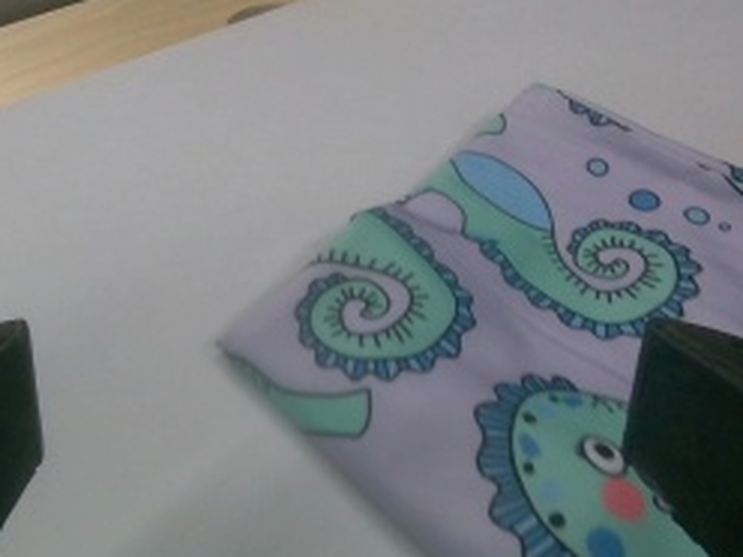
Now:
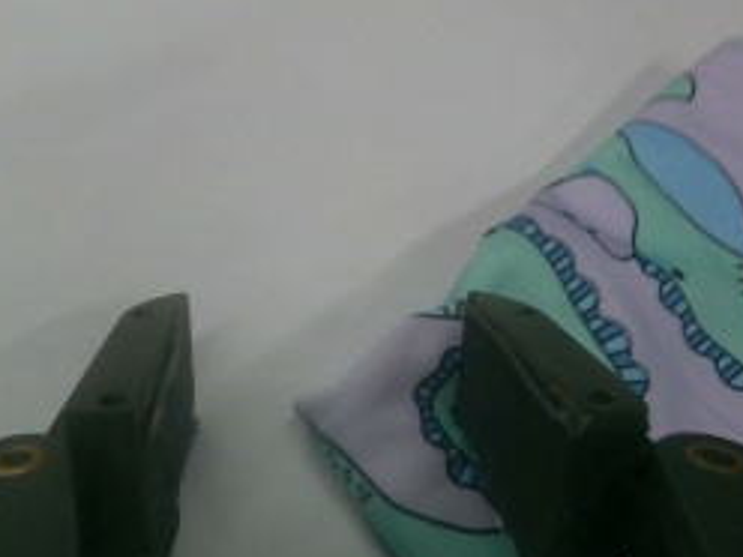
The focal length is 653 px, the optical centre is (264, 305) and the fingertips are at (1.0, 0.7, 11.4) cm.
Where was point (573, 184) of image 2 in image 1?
[417, 200]
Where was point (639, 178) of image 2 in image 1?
[465, 190]
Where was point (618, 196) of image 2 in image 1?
[450, 203]
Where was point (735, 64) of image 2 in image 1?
[532, 102]
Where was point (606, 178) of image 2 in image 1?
[441, 193]
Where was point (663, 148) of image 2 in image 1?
[481, 168]
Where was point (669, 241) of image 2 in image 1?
[490, 226]
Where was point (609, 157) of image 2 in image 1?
[443, 178]
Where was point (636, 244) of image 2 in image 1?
[465, 231]
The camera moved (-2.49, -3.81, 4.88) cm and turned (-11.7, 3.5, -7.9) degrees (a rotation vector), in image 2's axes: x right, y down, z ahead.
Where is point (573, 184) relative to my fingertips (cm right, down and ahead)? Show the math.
Same point in image 1: (417, 200)
Lens distortion: small
With the camera's turn undone = (417, 200) rotated by (11.7, -3.5, 7.9) degrees = (405, 80)
Shift in x = 405 - 573 = -168 px
Pixels from centre = 405 - 264 = 141 px
Depth = (focal length · move right - pixels from centre · move ahead) / shift = (653 · (-2.49) - 141 · 4.88) / (-168) = (-1625.97 - 688.08) / (-168) = -2314.05 / (-168) = 13.8 cm
Right of the camera = (x - centre x) · depth / focal length = (573 - 264) · 13.8 / 653 = 6.5 cm
Down from the camera = (y - centre y) · depth / focal length = (184 - 305) · 13.8 / 653 = -2.6 cm
Offset = (right, down, depth) - fingertips = (6.5, -2.6, 13.8) - (1.0, 0.7, 11.4) = (5.5, -3.3, 2.4) cm
If I closed now, would that point be between the fingertips? no
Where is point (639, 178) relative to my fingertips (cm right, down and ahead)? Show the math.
Same point in image 1: (465, 190)
Lens distortion: small
With the camera's turn undone = (465, 190) rotated by (11.7, -3.5, 7.9) degrees = (455, 77)
Shift in x = 455 - 639 = -184 px
Pixels from centre = 455 - 264 = 191 px
Depth = (focal length · move right - pixels from centre · move ahead) / shift = (653 · (-2.49) - 191 · 4.88) / (-184) = (-1625.97 - 932.08) / (-184) = -2558.05 / (-184) = 13.9 cm
Right of the camera = (x - centre x) · depth / focal length = (639 - 264) · 13.9 / 653 = 8.0 cm
Down from the camera = (y - centre y) · depth / focal length = (178 - 305) · 13.9 / 653 = -2.7 cm
Offset = (right, down, depth) - fingertips = (8.0, -2.7, 13.9) - (1.0, 0.7, 11.4) = (7.0, -3.4, 2.5) cm
If I closed now, would that point be between the fingertips? no
